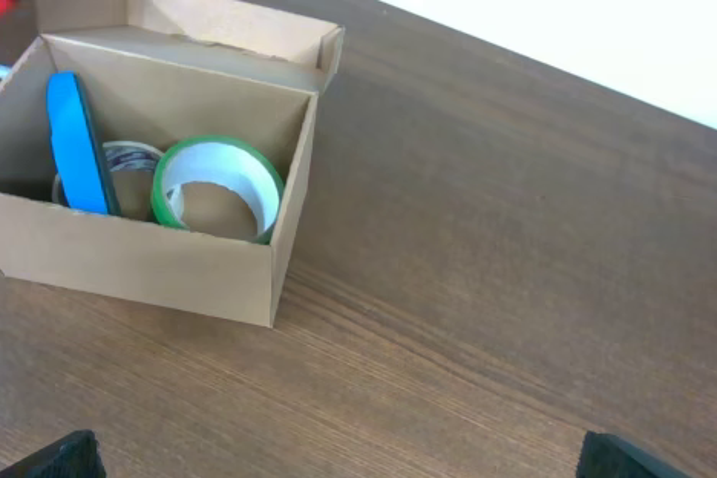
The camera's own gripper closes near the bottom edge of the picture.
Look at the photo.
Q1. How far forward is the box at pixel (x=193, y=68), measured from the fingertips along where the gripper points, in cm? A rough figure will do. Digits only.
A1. 29

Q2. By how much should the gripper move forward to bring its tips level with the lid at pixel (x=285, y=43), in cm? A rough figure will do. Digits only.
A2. 42

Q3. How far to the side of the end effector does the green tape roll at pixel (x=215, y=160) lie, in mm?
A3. left 96

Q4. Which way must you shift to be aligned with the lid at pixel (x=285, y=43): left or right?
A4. left

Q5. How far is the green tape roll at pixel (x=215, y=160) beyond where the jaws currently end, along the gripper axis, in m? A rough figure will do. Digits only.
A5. 0.29

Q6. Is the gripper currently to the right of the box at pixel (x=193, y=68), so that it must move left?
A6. yes

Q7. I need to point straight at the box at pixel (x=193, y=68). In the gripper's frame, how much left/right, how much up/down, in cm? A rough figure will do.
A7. left 11, then up 6

